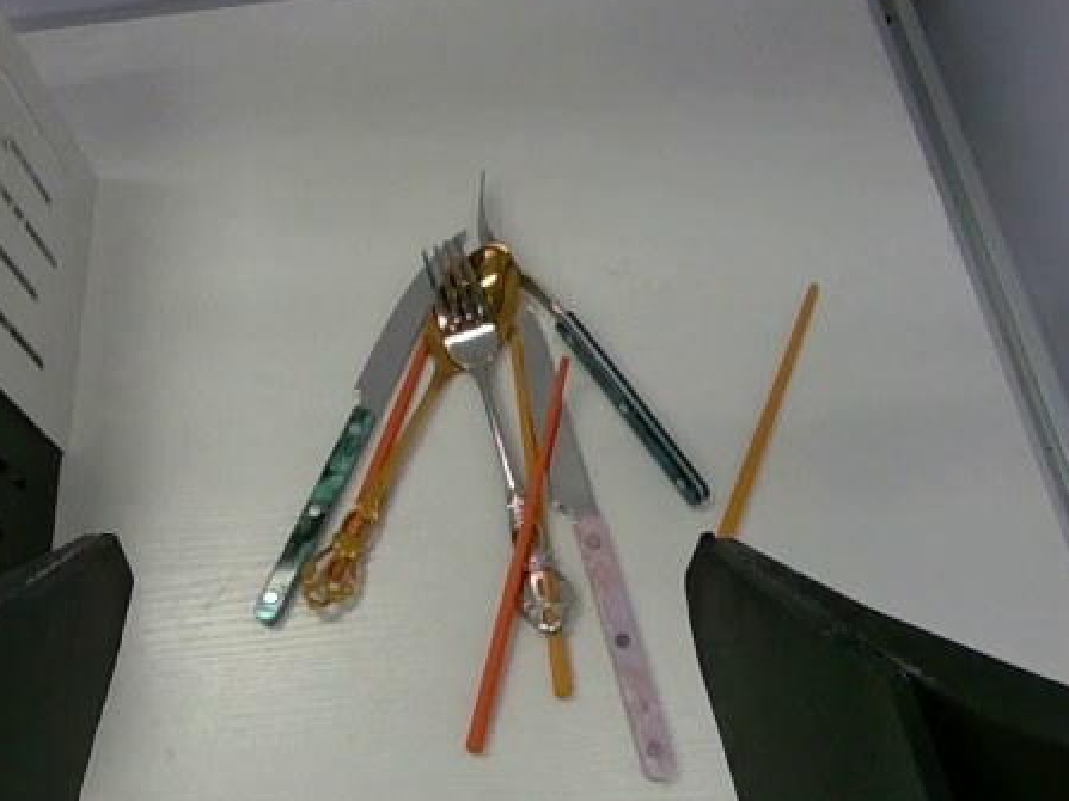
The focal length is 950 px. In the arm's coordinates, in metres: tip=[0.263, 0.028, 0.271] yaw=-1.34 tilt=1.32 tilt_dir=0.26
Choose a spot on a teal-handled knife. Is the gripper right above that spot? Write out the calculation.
Teal-handled knife: at (395, 343)
Spot straight below the gripper: (479, 765)
Gap right in the image ~ -0.037 m
Gap up in the image ~ 0.206 m
Image right, in the arm's axes = (cos(yaw), sin(yaw)) = (cos(-1.34), sin(-1.34)) = (0.229, -0.973)
Image up, in the arm's axes = (-sin(yaw), cos(yaw)) = (0.973, 0.229)
Move = gap right * image right + gap up * image up = -0.037 * (0.229, -0.973) + 0.206 * (0.973, 0.229) = (0.192, 0.083) m
New position = tip + move = (0.263, 0.028) + (0.192, 0.083) = (0.455, 0.111) m
Distance to move = sqrt(0.192**2 + 0.083**2) = 0.209 m
Lined up (within 0.02 m)? 0.209 >= 0.02, so no
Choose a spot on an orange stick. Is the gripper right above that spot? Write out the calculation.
Orange stick: at (556, 405)
Spot straight below the gripper: (479, 765)
Gap right in the image ~ 0.042 m
Gap up in the image ~ 0.164 m
Image right, in the arm's axes = (cos(yaw), sin(yaw)) = (cos(-1.34), sin(-1.34)) = (0.229, -0.973)
Image up, in the arm's axes = (-sin(yaw), cos(yaw)) = (0.973, 0.229)
Move = gap right * image right + gap up * image up = 0.042 * (0.229, -0.973) + 0.164 * (0.973, 0.229) = (0.169, -0.003) m
New position = tip + move = (0.263, 0.028) + (0.169, -0.003) = (0.432, 0.025) m
Distance to move = sqrt(0.169**2 + (-0.003)**2) = 0.169 m
Lined up (within 0.02 m)? 0.169 >= 0.02, so no
